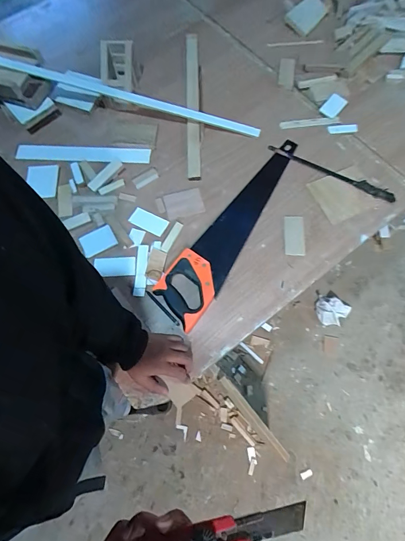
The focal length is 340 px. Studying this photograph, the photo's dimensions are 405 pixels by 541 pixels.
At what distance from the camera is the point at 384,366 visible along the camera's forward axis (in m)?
1.388

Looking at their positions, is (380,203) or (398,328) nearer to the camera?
(380,203)

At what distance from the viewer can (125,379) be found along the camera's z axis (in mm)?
671

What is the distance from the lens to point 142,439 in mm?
1329

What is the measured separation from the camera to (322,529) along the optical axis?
120.5 centimetres

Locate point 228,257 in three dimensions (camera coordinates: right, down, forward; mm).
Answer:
(57, -30, 752)

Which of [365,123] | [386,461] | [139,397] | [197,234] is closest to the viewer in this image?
[139,397]

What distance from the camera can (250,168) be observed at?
2.801 ft

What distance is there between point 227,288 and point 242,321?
0.254 ft

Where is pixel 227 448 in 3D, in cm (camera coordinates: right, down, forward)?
(9.5, 67.9, 130.5)

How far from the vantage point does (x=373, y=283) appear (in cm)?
153.1

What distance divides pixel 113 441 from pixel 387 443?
104.3 cm

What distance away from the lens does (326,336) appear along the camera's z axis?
1435mm

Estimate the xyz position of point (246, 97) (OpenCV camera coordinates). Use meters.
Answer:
(0.136, -0.529, 1.049)

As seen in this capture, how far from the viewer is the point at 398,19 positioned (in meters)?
1.056

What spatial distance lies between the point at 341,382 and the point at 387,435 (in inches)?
9.55

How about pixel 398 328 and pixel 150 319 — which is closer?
pixel 150 319

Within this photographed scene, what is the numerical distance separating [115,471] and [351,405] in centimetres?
93.7

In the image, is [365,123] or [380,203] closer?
[380,203]

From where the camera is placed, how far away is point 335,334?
1432mm

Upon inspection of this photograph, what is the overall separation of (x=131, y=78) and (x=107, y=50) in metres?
0.093

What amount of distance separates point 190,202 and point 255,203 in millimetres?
156

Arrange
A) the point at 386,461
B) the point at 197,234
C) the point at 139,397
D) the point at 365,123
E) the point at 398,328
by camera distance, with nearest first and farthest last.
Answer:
1. the point at 139,397
2. the point at 197,234
3. the point at 365,123
4. the point at 386,461
5. the point at 398,328
